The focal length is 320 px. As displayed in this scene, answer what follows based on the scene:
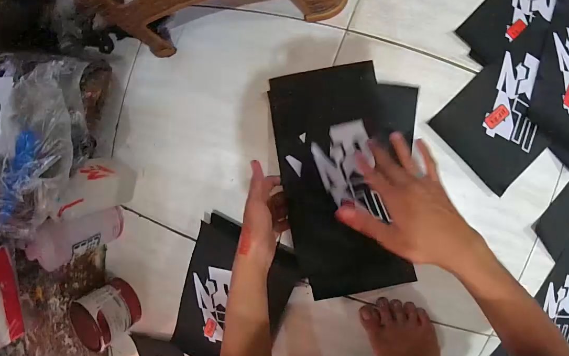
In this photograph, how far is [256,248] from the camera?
38.8 cm

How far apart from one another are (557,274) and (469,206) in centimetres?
21.4

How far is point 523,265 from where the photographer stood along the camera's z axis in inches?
15.62

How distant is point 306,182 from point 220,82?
0.225 m

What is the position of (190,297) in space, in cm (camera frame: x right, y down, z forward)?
(-18.3, 20.9, 55.1)

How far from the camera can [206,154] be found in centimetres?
53.1

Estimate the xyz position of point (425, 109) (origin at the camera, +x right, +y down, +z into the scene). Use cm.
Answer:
(19.7, -10.4, 42.7)

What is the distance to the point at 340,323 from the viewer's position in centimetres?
48.9

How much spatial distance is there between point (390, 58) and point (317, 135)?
0.517 feet

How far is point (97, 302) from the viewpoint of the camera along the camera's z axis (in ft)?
1.711

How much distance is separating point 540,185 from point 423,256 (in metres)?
0.265

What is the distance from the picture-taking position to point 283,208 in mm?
476

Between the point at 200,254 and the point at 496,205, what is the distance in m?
0.487

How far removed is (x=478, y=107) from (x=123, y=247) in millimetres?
690

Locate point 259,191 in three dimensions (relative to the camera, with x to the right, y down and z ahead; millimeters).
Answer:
(-32, 16, 410)

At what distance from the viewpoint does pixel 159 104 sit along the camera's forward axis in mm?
556

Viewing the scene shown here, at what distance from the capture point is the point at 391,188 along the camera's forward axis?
0.347 m

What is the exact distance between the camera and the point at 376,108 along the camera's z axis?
0.446 meters
